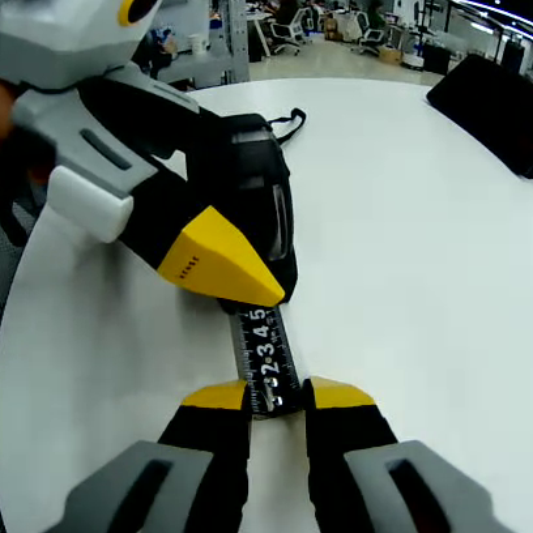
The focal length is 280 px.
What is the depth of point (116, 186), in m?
0.087
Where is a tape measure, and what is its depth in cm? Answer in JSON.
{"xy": [263, 348], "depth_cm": 12.2}
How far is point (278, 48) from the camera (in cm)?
340.0
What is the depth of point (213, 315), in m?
0.148
